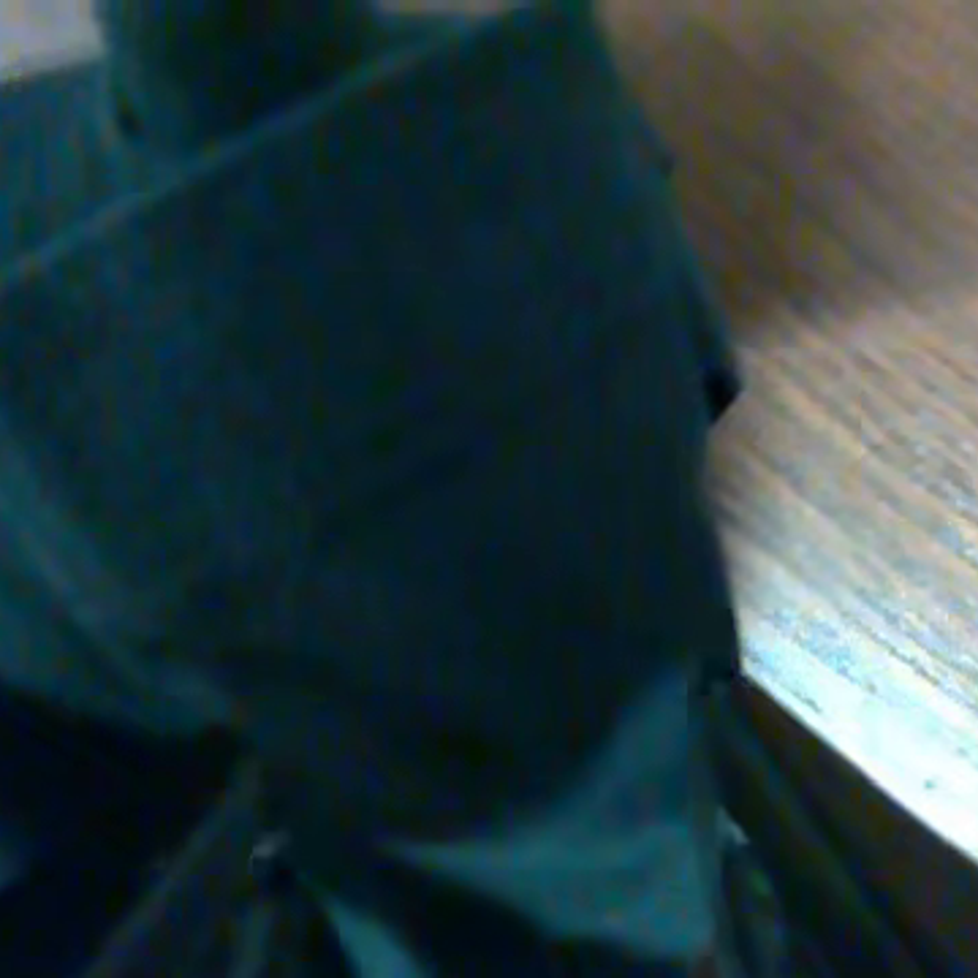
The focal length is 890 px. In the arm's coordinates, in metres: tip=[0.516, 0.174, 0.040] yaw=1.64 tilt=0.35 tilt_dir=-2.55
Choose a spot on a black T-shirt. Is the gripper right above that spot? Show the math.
Black T-shirt: at (327, 463)
Going straight down, the gripper lands at: (505, 804)
Gap right in the picture ≈ -0.015 m
Gap up in the picture ≈ 0.038 m
Picture right, in the arm's axes = (cos(yaw), sin(yaw)) = (cos(1.64), sin(1.64)) = (-0.069, 0.998)
Picture up, in the arm's axes = (-sin(yaw), cos(yaw)) = (-0.998, -0.069)
Move = gap right × picture right + gap up × picture up = -0.015 × (-0.069, 0.998) + 0.038 × (-0.998, -0.069) = (-0.037, -0.018) m
Goal = tip + move = (0.516, 0.174) + (-0.037, -0.018) = (0.479, 0.156) m
Distance to move = √((-0.037)² + (-0.018)²) = 0.041 m
Lined up (within 0.02 m)? 0.041 ≥ 0.02, so no
